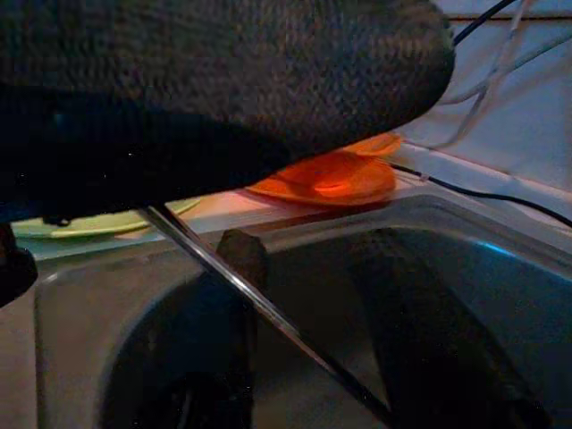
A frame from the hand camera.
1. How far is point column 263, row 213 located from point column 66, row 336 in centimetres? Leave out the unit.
19.4
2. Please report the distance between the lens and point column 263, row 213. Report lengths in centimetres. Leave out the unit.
34.2
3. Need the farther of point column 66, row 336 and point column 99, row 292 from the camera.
point column 99, row 292
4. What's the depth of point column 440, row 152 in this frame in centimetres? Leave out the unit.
47.0
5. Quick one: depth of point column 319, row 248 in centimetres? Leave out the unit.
31.9
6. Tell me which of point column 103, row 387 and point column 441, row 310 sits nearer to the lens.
point column 441, row 310
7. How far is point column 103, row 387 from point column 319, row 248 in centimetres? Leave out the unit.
19.9
